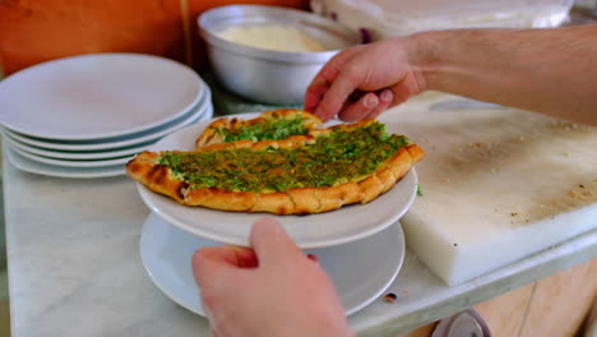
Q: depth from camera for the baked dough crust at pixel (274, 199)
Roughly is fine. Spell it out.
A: Sixty centimetres
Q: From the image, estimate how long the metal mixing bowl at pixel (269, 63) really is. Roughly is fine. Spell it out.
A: Twenty-two centimetres
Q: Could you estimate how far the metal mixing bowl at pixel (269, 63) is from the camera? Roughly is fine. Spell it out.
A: Ninety centimetres
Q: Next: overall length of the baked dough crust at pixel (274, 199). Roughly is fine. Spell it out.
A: Twenty-seven centimetres
